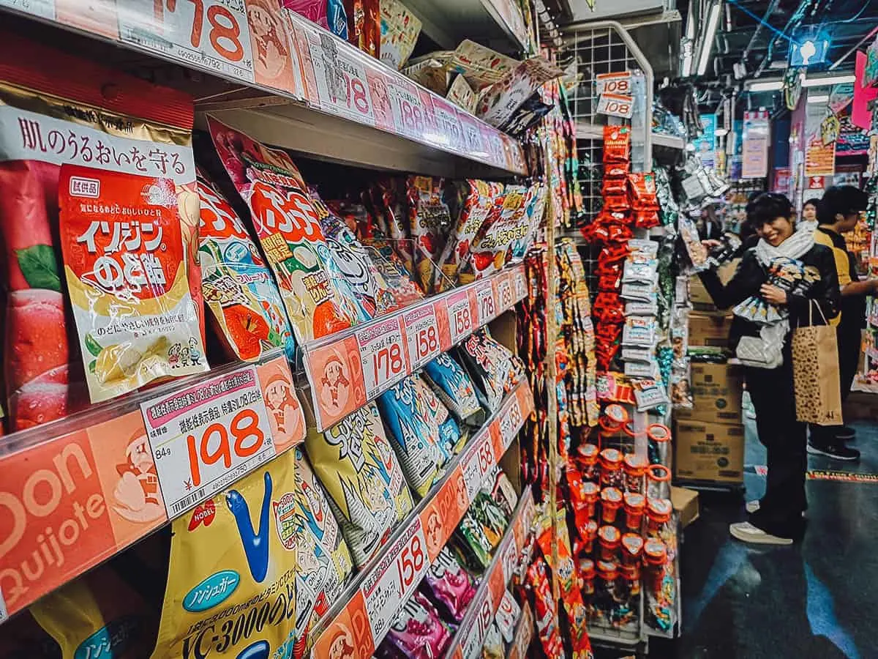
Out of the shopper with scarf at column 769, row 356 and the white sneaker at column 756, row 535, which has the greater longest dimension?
the shopper with scarf
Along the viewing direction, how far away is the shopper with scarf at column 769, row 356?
about 3.53m
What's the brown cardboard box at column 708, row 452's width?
about 0.37m
